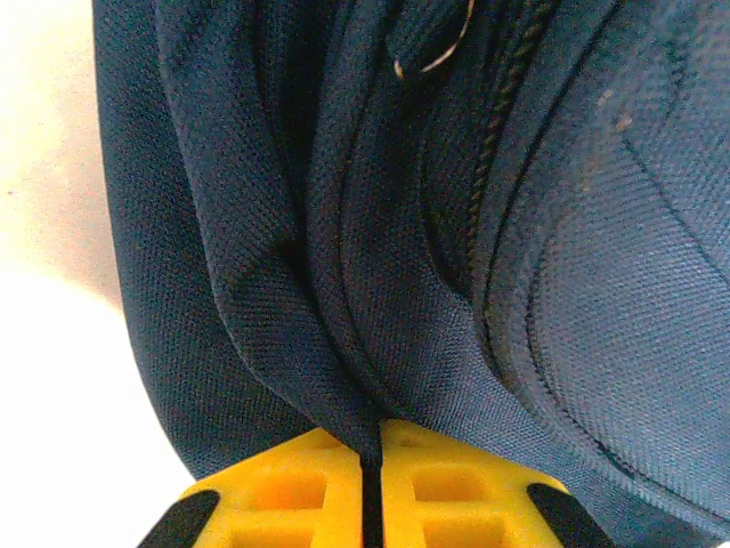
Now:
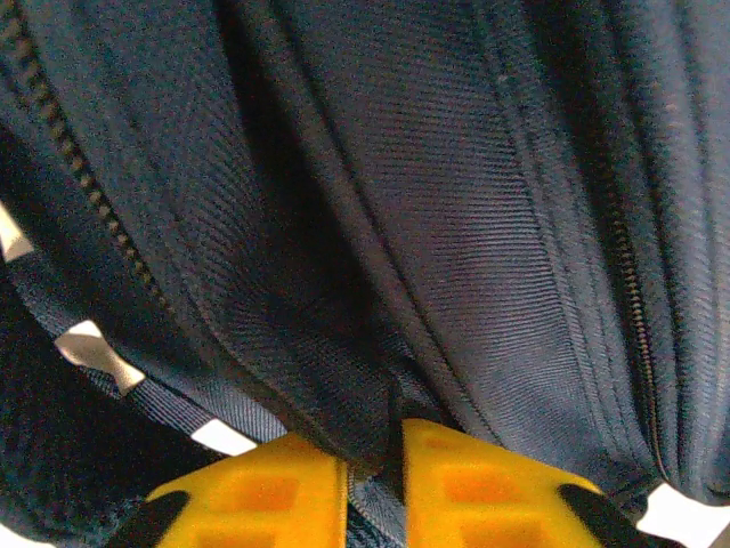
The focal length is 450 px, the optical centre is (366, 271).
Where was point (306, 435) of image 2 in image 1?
on the gripper
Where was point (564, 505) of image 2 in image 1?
on the gripper
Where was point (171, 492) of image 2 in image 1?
on the gripper
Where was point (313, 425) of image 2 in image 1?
on the gripper
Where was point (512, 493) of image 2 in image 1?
on the gripper
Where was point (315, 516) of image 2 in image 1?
on the gripper
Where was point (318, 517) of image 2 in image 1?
on the gripper
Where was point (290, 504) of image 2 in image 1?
on the gripper
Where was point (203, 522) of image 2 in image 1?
on the gripper
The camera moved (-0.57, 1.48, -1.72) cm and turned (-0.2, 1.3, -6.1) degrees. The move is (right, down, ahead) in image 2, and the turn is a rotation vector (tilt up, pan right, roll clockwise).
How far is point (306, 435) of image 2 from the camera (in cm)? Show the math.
Same point in image 1: it moves with the camera, so can't triangulate
Depth by eye ≈ 7.8 cm
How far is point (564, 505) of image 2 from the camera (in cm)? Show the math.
Same point in image 1: it moves with the camera, so can't triangulate
Depth by eye ≈ 5.9 cm
